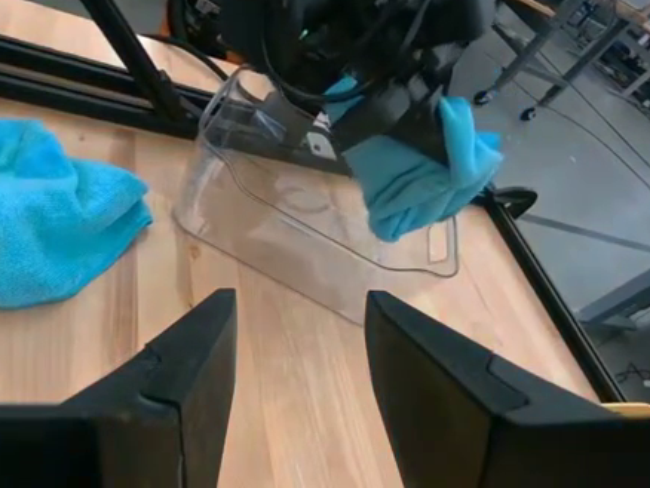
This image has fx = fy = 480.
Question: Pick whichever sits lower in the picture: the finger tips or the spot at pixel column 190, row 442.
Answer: The spot at pixel column 190, row 442

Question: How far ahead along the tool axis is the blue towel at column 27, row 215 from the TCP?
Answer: 19.9 centimetres

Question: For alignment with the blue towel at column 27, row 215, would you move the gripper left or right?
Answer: Left

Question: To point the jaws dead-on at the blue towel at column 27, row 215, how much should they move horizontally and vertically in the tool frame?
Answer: Left by 16.4 centimetres and down by 5.0 centimetres

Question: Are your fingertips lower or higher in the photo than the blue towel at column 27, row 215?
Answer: Lower

